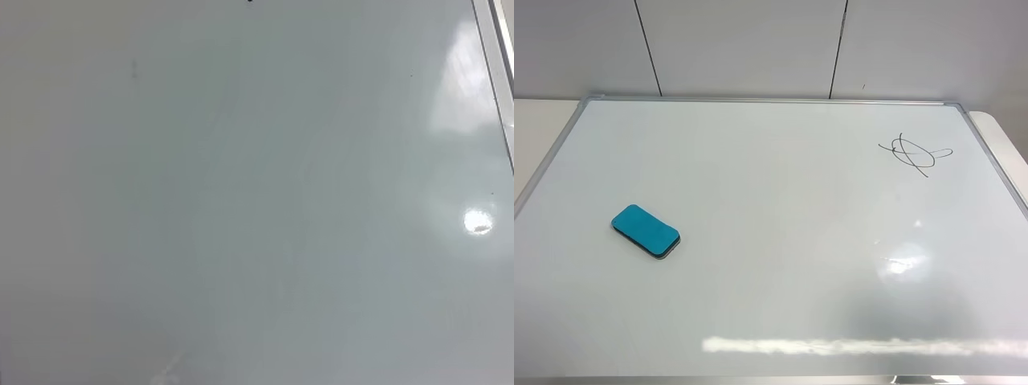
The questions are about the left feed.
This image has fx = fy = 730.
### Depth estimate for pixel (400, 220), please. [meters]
I'd say 0.392 m.

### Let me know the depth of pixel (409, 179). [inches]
Maybe 16.0 in.

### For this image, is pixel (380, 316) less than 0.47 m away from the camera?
Yes.

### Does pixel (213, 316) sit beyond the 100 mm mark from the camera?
Yes.

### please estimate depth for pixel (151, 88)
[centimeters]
43.3 cm.

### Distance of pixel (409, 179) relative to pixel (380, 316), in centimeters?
Approximately 8.4 cm.

